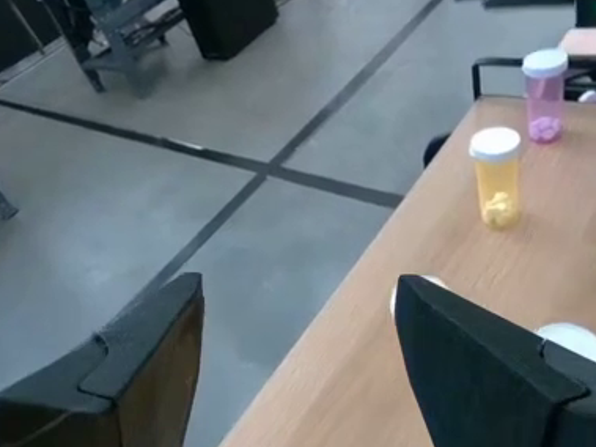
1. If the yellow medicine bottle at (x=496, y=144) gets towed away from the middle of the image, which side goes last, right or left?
left
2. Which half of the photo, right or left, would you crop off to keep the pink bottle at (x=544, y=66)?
left
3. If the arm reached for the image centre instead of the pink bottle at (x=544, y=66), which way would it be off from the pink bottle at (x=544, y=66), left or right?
left
